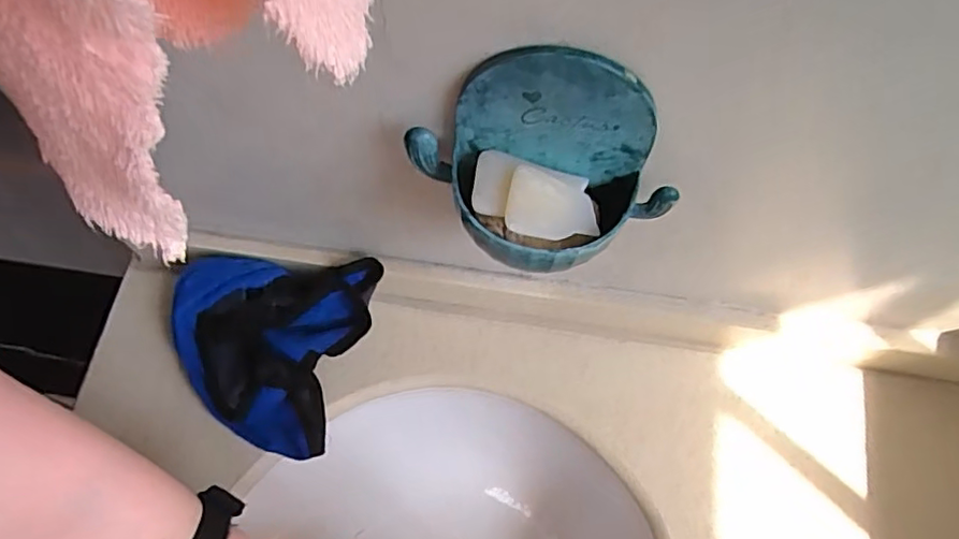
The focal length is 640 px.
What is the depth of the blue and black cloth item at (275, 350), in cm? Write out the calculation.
Opposite edges: (169, 325), (371, 325)
True size ≈ 14.4 cm
Size in pixels = 371 - 169 = 202 px
Distance = focal length × true size / size in pixels = 640 × 14.4 / 202 = 45.6 cm
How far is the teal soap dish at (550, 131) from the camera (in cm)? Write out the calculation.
Opposite edges: (478, 63), (616, 235)
True size ≈ 9.9 cm
Size in pixels = √((616 - 478)² + (235 - 63)²) = 221 px
Distance = focal length × true size / size in pixels = 640 × 9.9 / 221 = 28.7 cm
